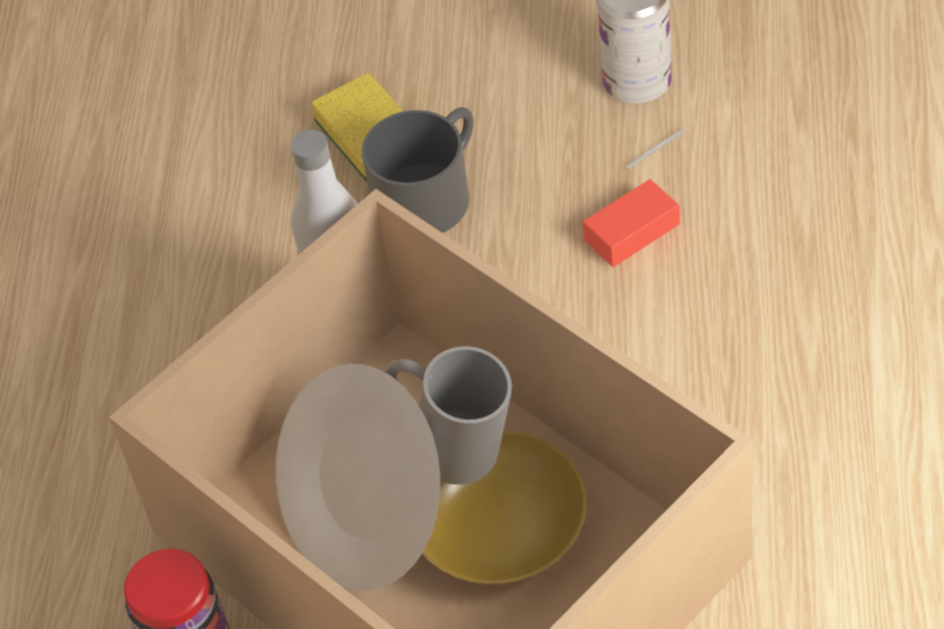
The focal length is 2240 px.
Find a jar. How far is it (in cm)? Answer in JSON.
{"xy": [172, 593], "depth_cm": 169.6}
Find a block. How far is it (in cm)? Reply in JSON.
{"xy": [631, 222], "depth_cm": 200.8}
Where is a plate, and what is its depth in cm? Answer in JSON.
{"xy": [358, 477], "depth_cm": 182.9}
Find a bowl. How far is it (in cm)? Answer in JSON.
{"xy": [509, 515], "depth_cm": 185.7}
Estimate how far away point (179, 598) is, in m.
1.693
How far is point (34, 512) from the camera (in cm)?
191.2
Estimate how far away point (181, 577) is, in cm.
170.4
